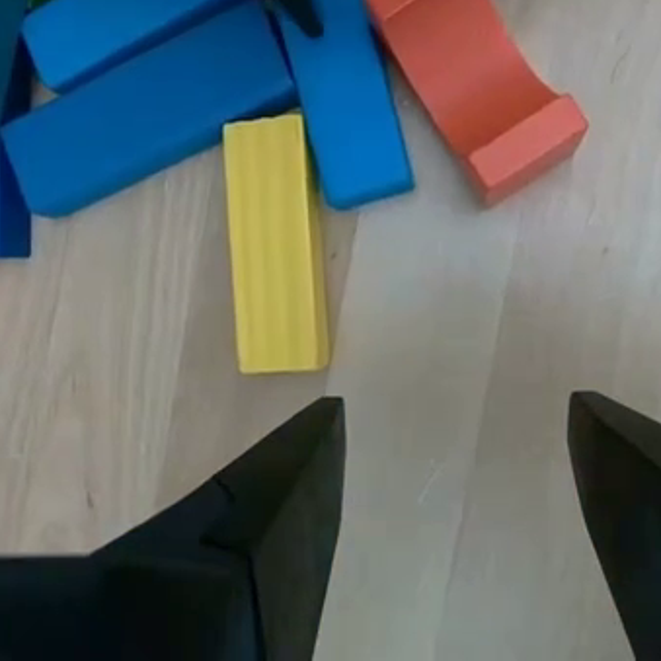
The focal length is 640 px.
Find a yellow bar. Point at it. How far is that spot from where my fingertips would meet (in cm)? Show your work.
Where the fingertips would meet: pixel (451, 421), depth ≈ 10.9 cm
Yellow bar: pixel (275, 242), depth ≈ 17.9 cm
Forward = object depth - fingertip depth = 17.9 - 10.9 = 7.0 cm
Right of the fingertips ≈ -4.3 cm
Down from the fingertips ≈ -3.8 cm
Total distance = √(forward² + right² + down²) = √(7.0² + (-4.3)² + (-3.8)²) = 9.1 cm
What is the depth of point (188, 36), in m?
0.182
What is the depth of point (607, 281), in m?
0.179
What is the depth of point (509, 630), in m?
0.184
